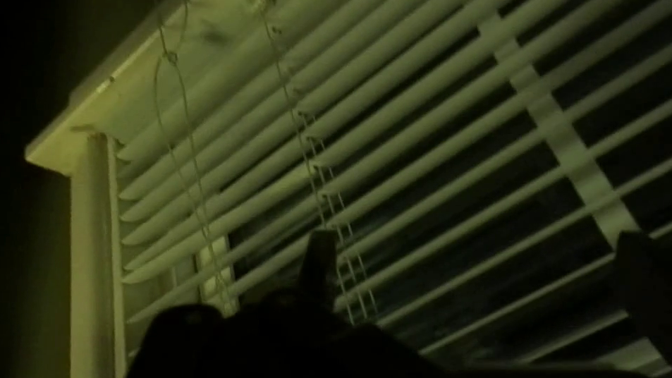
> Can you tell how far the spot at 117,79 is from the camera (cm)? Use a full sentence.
From the lens, the spot at 117,79 is about 43.9 centimeters away.
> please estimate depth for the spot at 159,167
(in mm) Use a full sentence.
The spot at 159,167 is at a depth of 450 millimeters.
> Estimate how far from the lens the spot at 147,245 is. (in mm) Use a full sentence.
Along the camera's viewing axis, the spot at 147,245 is 446 millimeters out.
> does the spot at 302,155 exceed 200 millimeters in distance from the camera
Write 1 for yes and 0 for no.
1
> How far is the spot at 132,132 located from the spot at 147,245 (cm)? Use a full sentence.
distance from the spot at 132,132 to the spot at 147,245 is roughly 10.7 centimeters
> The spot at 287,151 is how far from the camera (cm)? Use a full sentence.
From the viewpoint of this photo, the spot at 287,151 is 37.9 centimeters away.
